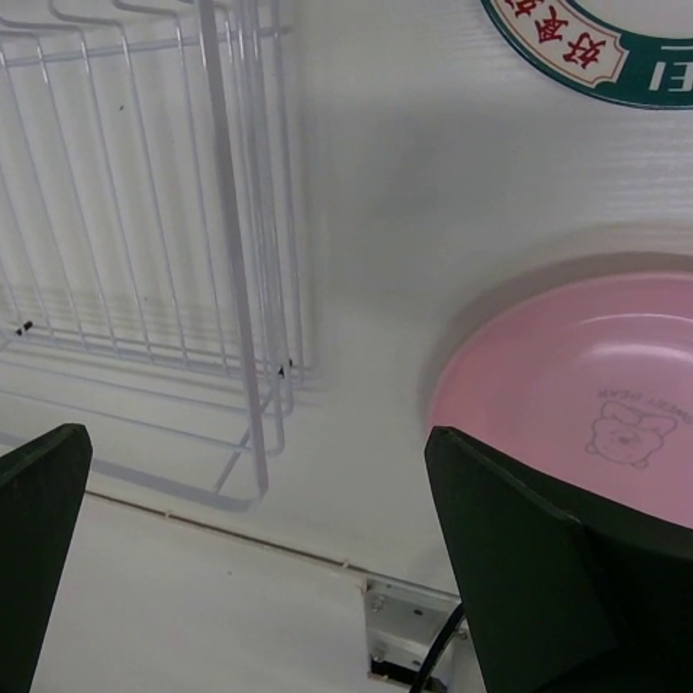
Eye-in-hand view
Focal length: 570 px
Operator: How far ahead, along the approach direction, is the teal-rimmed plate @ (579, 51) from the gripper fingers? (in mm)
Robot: 152mm
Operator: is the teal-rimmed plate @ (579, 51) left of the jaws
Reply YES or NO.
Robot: NO
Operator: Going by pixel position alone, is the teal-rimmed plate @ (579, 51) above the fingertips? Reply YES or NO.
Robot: YES
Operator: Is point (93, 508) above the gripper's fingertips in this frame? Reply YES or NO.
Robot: NO
